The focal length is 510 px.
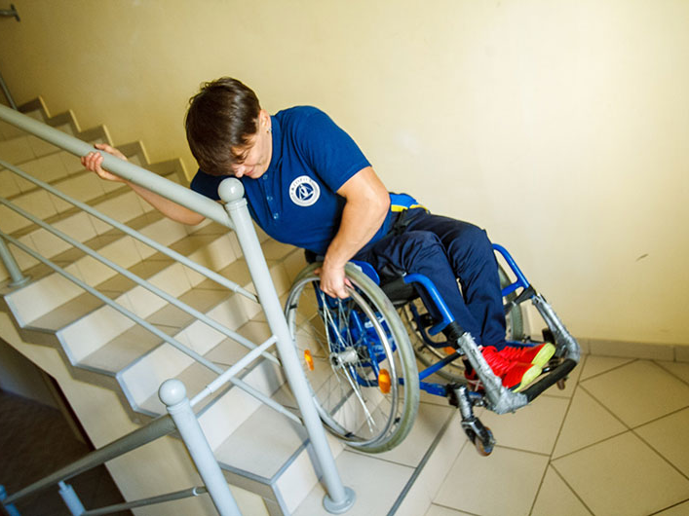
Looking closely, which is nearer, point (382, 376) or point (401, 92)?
point (382, 376)

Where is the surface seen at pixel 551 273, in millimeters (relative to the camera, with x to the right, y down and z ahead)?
(854, 63, 2119)

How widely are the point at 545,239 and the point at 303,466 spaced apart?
1276mm

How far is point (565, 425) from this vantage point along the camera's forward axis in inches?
71.9

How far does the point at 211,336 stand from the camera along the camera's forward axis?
83.9 inches

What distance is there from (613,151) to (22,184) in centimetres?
287

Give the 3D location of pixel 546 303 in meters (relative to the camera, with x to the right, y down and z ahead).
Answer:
(0.60, 0.14, 1.53)

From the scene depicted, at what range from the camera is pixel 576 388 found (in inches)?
78.5

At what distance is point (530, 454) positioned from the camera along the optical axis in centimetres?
174

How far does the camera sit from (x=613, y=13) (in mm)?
1634

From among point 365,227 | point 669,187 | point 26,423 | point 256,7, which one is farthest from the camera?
point 26,423

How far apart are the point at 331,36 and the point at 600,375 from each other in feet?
5.74

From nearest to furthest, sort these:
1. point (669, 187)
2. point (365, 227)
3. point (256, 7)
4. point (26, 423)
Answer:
point (365, 227), point (669, 187), point (256, 7), point (26, 423)

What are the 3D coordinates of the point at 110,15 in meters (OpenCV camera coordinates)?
(-1.27, -1.32, 2.75)

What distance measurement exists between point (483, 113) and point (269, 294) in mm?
1196

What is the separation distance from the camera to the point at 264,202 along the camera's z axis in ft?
4.94

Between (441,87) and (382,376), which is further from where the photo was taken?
(441,87)

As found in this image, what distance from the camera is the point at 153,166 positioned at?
9.77ft

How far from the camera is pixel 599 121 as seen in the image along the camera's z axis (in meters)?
1.78

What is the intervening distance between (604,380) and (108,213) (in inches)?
97.7

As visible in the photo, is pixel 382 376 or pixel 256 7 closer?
pixel 382 376

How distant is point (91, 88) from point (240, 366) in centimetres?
264

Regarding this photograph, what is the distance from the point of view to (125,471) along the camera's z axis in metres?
2.08
